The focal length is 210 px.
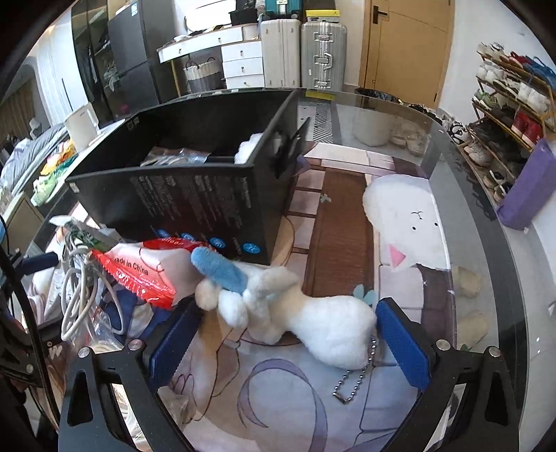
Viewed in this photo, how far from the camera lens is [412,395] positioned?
8.1 cm

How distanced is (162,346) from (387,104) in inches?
20.78

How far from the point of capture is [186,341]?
0.084 meters

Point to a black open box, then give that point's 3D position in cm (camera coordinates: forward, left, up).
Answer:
(195, 205), at (9.8, 4.6, 1.7)

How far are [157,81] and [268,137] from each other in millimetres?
2308

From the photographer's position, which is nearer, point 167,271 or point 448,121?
point 167,271

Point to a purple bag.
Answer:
[528,188]

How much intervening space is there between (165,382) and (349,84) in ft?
7.941

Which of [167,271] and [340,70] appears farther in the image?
[340,70]

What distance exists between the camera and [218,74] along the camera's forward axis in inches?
56.89

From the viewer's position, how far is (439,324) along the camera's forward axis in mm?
105

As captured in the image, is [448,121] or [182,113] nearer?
[182,113]

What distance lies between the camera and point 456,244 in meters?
0.141

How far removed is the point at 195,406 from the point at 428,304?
0.506ft

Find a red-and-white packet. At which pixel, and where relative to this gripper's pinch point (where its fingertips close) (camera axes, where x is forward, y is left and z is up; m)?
[146,271], offset (-0.053, 0.062, 0.023)

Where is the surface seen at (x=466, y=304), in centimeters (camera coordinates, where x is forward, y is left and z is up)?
(11.0, -13.0, -4.6)

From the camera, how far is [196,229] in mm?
114

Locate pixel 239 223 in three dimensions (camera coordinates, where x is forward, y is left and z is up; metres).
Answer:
(0.103, 0.024, 0.008)

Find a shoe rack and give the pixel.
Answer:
[511,101]

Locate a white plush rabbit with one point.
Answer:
(313, 320)

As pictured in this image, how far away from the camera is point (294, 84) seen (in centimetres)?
139.9

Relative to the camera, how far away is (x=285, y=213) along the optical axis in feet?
0.522
